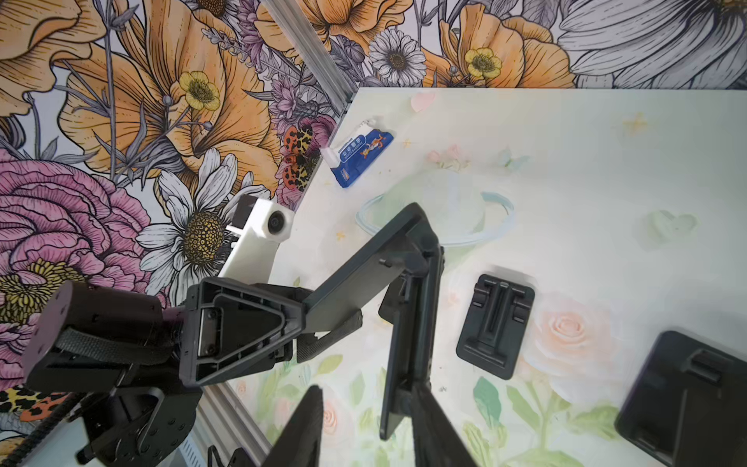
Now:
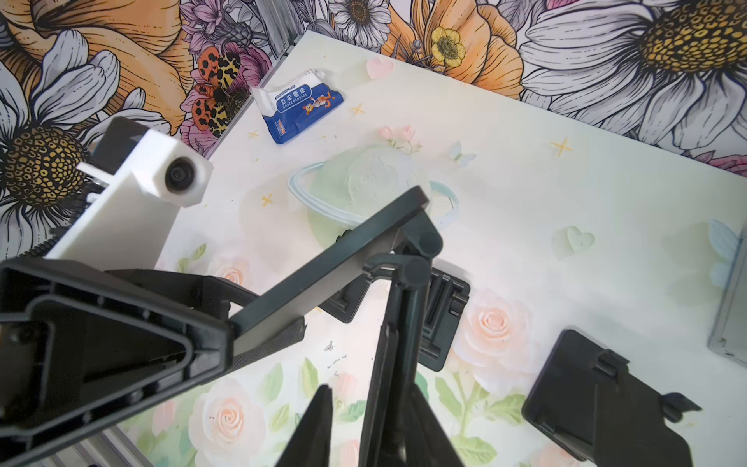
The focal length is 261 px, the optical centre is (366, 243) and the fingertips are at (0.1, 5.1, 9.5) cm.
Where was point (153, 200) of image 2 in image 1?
[263, 240]
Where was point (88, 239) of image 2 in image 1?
[233, 268]
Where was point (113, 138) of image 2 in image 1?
[240, 208]
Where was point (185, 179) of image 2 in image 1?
[279, 224]
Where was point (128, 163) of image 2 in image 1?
[249, 221]
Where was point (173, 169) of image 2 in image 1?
[272, 219]
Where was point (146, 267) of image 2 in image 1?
[263, 282]
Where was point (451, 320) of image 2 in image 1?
[516, 327]
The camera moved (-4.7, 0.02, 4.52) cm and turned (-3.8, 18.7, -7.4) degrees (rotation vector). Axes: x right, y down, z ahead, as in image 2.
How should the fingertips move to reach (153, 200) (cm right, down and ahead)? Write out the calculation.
In image 1: (263, 240)
Lens distortion: small, but non-square pixels can throw off triangulation
Estimated depth ≈ 14.9 cm
Right of the camera ≈ -12.1 cm
Down from the camera ≈ -2.3 cm
Offset = (right, down, depth) - fingertips = (-12.1, -2.3, 14.9) - (0.1, 5.1, 9.5) = (-12.2, -7.4, 5.4) cm
Is that point where the fingertips would close? no
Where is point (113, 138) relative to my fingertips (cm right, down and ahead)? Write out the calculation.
In image 1: (240, 208)
Lens distortion: small, but non-square pixels can throw off triangulation
Estimated depth ≈ 14.0 cm
Right of the camera ≈ -13.6 cm
Down from the camera ≈ -5.3 cm
Offset = (right, down, depth) - fingertips = (-13.6, -5.3, 14.0) - (0.1, 5.1, 9.5) = (-13.7, -10.4, 4.5) cm
Is that point where the fingertips would close? no
